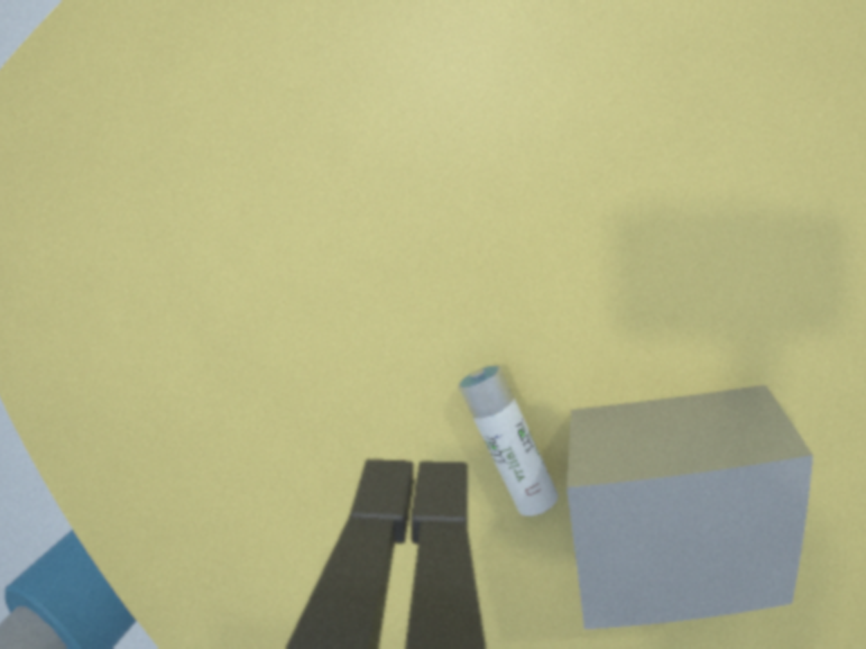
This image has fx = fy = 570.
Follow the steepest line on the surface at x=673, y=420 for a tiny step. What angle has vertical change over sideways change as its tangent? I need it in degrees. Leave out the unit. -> 90
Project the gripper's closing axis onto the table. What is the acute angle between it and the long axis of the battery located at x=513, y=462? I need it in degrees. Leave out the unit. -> 64
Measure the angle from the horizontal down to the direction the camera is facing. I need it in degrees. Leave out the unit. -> 67
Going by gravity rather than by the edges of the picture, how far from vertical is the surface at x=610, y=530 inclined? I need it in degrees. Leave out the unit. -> 90
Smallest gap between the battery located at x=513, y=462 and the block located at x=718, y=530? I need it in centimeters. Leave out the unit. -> 0.7
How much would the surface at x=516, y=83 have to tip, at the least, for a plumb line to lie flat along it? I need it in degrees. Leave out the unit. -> 90
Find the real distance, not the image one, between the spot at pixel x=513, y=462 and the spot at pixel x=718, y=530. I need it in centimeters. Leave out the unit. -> 6.6
